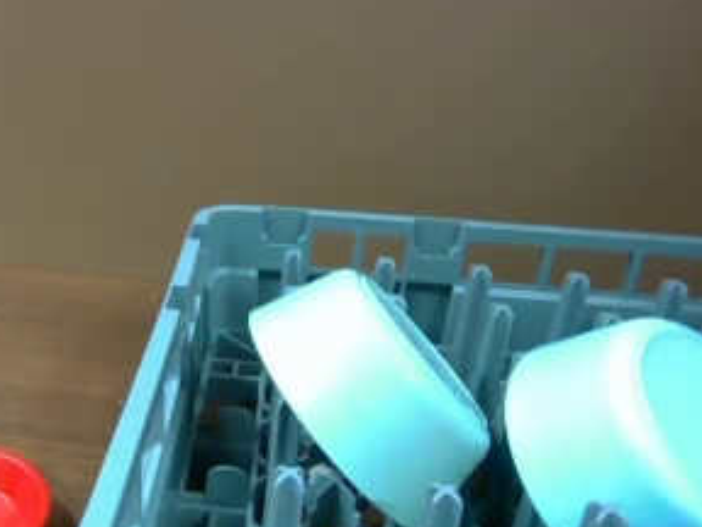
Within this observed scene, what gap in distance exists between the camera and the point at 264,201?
0.60 meters

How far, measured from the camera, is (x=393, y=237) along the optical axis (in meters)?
0.51

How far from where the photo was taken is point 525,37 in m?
0.57

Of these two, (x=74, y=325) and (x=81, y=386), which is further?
(x=74, y=325)

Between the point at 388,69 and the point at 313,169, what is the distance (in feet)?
0.28

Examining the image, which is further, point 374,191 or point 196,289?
point 374,191

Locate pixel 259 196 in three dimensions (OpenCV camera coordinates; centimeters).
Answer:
(-7.0, -5.0, 60.2)

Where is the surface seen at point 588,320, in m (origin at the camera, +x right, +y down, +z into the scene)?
(0.139, 0.036, 0.518)

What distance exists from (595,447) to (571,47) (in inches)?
13.48

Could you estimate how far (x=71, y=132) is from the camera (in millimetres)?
579

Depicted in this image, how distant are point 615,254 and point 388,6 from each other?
21.7 cm

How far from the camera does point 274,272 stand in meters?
0.51

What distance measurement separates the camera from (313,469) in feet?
1.21

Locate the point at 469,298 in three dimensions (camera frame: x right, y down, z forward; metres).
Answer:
(0.064, 0.021, 0.477)

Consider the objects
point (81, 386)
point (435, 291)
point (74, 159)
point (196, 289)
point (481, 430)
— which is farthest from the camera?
point (74, 159)

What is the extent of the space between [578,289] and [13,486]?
319 millimetres

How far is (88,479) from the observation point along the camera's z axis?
38.7 centimetres

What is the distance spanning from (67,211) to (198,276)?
0.724ft

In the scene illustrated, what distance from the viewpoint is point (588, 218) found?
0.62 m

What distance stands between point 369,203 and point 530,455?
0.31 metres

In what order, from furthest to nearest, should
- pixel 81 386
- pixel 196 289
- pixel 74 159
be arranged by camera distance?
pixel 74 159 > pixel 81 386 > pixel 196 289

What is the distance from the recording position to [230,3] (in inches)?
21.72

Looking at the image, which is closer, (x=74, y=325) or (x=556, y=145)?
(x=74, y=325)
